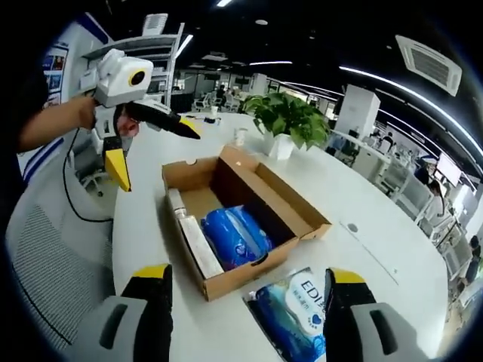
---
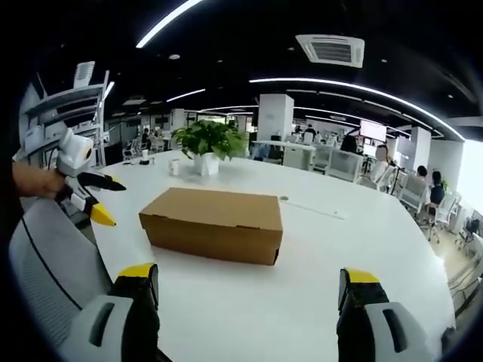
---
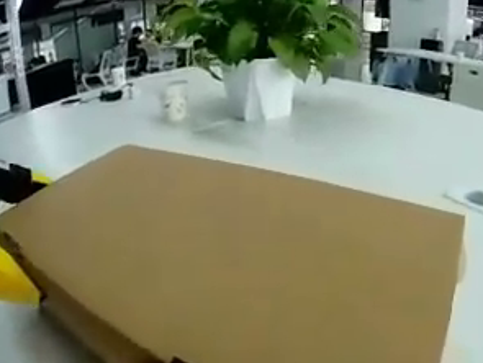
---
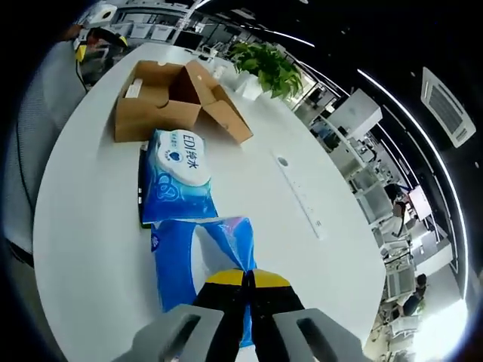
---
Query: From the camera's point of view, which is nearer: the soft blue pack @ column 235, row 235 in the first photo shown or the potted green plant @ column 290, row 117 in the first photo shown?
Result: The soft blue pack
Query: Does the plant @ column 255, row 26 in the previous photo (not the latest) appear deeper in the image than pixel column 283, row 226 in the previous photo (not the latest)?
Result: Yes
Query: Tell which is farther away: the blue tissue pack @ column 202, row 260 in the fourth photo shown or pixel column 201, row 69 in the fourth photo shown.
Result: Pixel column 201, row 69 in the fourth photo shown
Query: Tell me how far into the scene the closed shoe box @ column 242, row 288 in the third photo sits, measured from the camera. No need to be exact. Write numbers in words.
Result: One hundred twenty-six millimetres
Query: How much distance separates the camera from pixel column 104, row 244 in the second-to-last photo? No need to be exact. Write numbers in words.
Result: One hundred sixty-three millimetres
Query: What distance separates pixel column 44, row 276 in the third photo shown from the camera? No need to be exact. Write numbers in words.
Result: One hundred fifty-two millimetres
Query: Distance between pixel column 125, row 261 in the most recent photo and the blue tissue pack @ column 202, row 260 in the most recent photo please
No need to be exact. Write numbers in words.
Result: One hundred nineteen millimetres
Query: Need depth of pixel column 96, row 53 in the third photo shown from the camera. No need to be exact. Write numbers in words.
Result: Six thousand twenty-four millimetres
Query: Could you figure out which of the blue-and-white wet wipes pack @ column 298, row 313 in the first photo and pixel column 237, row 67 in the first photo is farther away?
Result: Pixel column 237, row 67 in the first photo
